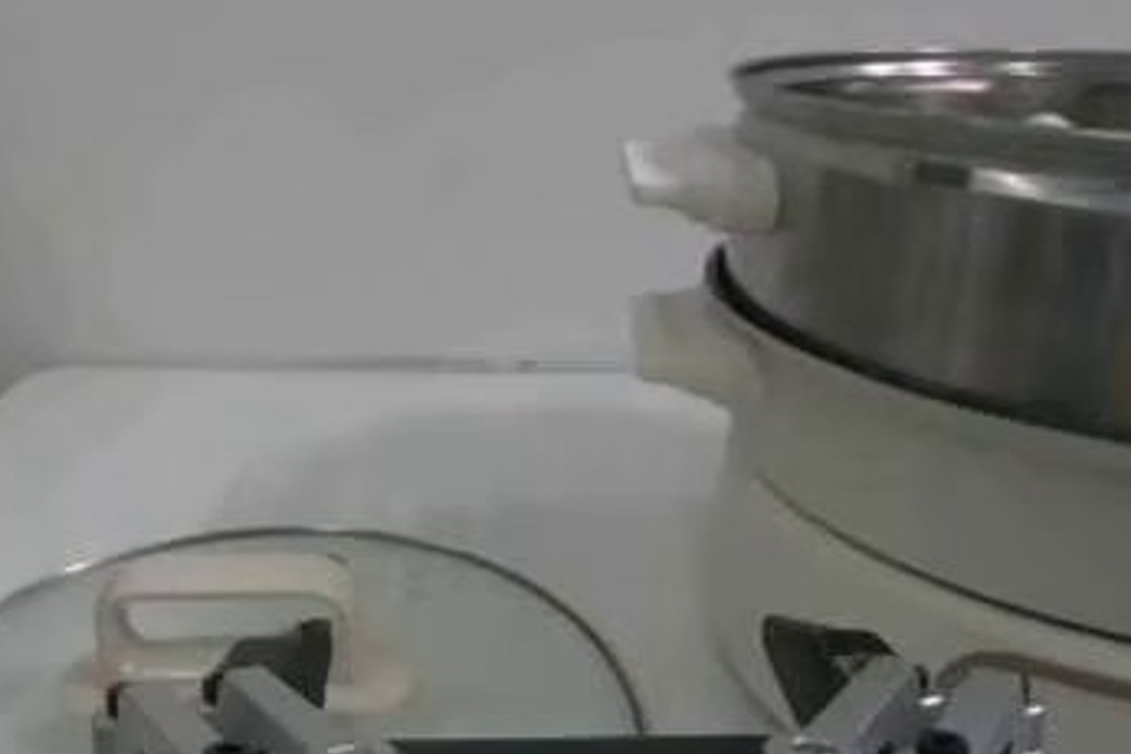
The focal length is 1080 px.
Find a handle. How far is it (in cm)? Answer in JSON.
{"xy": [699, 178], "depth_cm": 34.0}
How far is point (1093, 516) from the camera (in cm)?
27.6
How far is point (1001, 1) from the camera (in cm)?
63.2
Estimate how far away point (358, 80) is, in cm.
66.1
